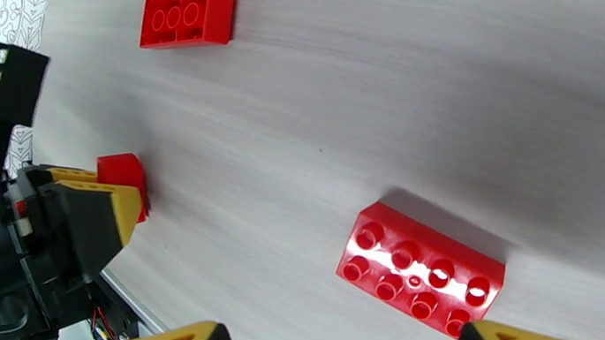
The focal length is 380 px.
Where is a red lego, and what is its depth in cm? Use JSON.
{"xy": [427, 275], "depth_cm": 13.0}
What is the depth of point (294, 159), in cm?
17.6
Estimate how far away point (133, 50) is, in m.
0.231
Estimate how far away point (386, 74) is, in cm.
15.2
